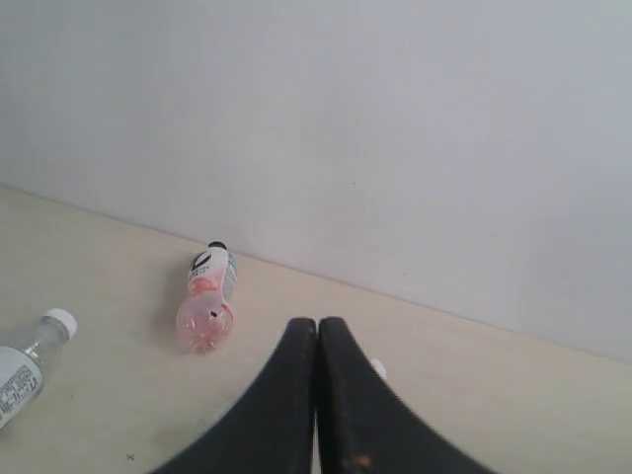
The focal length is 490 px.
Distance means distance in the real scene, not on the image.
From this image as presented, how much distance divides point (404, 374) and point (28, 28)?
2.496 feet

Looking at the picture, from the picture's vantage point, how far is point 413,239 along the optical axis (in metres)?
0.675

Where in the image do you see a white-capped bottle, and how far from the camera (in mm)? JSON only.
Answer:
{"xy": [25, 360], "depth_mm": 476}

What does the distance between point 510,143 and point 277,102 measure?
30.2 centimetres

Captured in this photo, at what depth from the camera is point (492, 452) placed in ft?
1.633

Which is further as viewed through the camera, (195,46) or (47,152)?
(47,152)

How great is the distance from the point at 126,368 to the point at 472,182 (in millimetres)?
466

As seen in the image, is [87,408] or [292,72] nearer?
[87,408]

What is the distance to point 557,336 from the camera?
2.153 feet

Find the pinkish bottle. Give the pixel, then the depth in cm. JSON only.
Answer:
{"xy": [205, 301], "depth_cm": 57.5}

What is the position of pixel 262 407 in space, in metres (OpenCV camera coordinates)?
(-0.008, 0.030, 0.078)

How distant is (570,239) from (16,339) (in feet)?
2.149

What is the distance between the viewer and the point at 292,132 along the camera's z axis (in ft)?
2.216

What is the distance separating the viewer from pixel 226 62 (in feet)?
2.194

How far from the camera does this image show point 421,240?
26.45 inches

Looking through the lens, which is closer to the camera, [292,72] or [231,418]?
[231,418]

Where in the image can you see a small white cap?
(377, 368)

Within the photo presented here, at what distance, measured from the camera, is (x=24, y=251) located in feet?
2.466

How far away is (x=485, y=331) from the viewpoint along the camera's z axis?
67.6cm

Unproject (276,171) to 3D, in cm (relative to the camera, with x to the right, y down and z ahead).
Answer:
(-5.7, -6.8, 71.1)
